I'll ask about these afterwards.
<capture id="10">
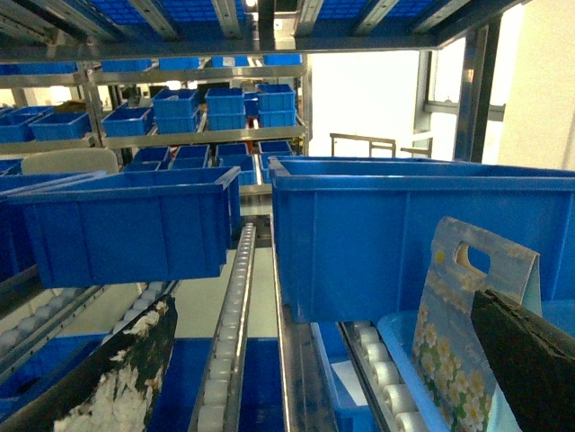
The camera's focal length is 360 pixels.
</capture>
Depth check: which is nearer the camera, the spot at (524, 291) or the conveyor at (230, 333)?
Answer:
spot at (524, 291)
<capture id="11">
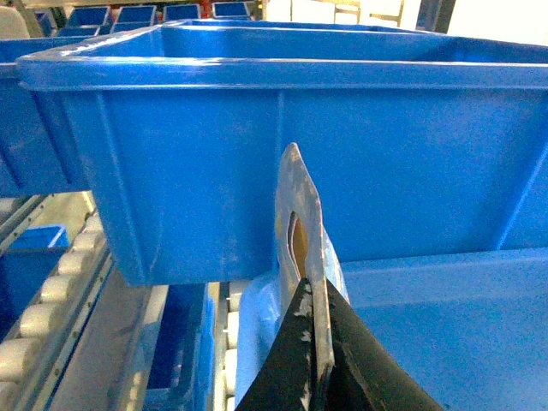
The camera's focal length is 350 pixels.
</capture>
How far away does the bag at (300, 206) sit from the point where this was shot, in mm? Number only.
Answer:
115
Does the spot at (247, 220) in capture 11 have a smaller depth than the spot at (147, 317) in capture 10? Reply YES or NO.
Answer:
NO
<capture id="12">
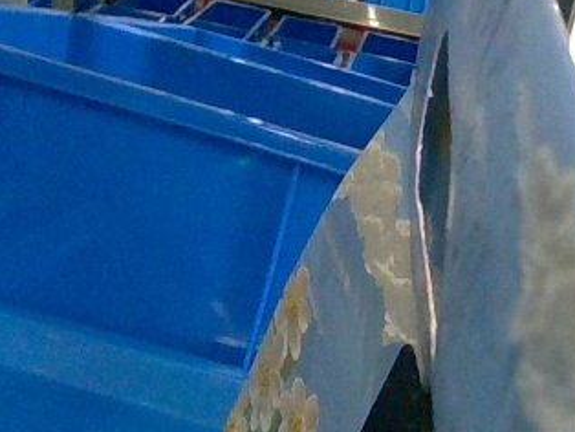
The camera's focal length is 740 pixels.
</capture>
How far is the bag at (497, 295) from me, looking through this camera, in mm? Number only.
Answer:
75
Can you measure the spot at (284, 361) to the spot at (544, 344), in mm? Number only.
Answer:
103
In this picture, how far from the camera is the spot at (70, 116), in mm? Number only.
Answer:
419
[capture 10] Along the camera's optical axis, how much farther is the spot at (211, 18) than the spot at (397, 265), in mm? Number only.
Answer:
387
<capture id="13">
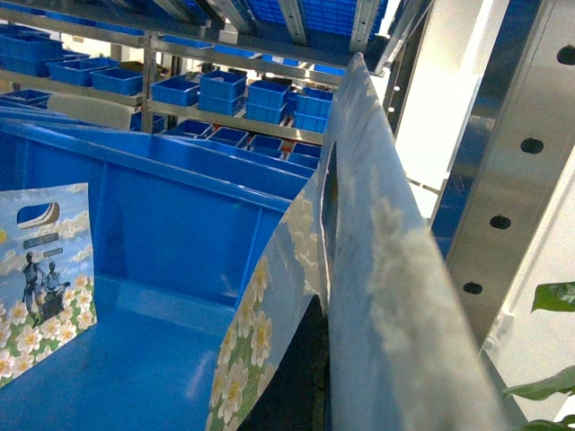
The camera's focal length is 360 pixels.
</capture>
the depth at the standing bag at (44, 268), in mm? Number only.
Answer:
309
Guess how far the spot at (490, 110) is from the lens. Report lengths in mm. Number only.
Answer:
207
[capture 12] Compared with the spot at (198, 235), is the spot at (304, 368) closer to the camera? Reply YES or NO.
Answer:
YES
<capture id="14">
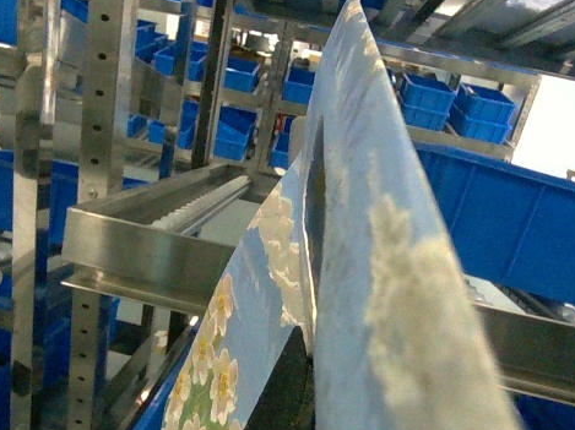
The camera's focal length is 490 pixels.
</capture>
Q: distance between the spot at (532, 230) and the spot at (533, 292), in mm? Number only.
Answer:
100
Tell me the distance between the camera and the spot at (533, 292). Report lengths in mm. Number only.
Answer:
744
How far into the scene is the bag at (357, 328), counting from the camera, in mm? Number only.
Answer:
70
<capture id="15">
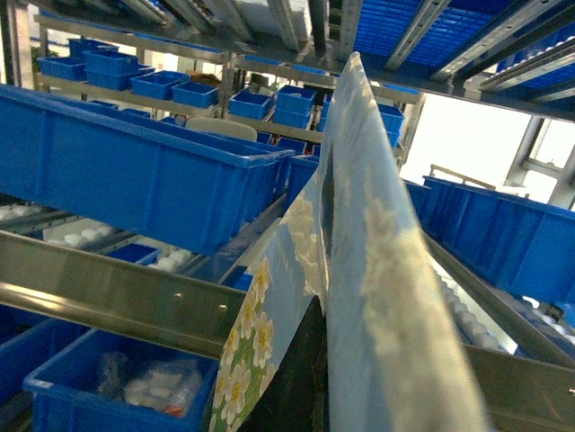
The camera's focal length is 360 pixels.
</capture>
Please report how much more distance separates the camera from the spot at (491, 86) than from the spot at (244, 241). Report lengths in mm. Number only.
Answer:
377
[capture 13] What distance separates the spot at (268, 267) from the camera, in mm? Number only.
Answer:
150
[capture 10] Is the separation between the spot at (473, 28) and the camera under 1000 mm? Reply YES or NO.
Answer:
YES
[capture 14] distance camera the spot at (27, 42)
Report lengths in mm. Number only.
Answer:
578
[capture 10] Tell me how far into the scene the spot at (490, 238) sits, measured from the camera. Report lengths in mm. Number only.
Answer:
263
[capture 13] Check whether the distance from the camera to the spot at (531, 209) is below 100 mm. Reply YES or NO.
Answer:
NO
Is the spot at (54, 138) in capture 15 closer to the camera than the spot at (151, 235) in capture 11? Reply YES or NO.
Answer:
NO
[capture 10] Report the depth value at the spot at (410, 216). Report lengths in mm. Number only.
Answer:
394
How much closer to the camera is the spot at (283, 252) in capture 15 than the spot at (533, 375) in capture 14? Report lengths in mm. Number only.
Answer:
423
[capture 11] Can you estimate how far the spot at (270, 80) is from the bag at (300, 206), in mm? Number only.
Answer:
104
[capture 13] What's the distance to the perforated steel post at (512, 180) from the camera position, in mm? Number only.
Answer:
211
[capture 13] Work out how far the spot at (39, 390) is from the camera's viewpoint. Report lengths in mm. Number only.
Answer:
294
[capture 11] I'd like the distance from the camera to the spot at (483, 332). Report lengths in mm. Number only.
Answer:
270
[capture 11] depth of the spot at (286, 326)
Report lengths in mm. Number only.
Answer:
75
